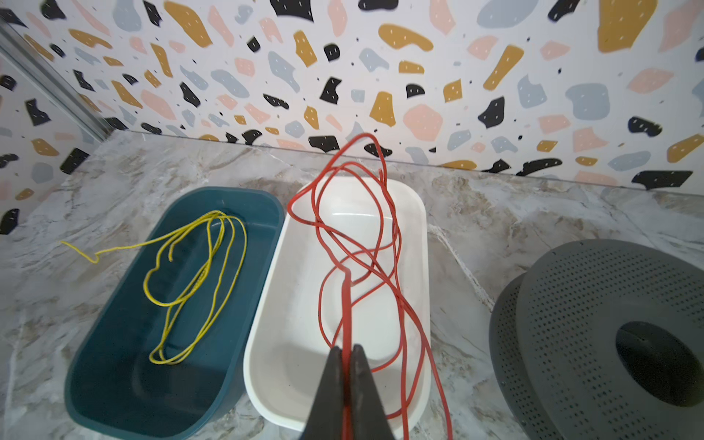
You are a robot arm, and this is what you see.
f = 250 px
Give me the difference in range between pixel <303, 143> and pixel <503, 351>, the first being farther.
210mm
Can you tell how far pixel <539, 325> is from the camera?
212mm
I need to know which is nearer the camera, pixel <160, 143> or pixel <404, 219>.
pixel <404, 219>
